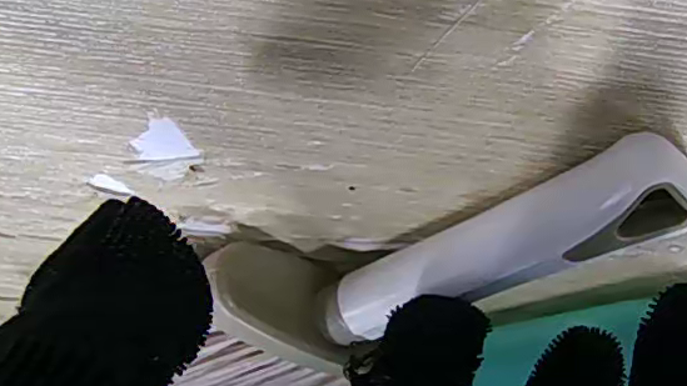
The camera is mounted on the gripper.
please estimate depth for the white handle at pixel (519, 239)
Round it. 0.14 metres
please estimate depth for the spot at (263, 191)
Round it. 0.16 metres
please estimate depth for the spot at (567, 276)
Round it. 0.18 metres
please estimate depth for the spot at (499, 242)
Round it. 0.14 metres
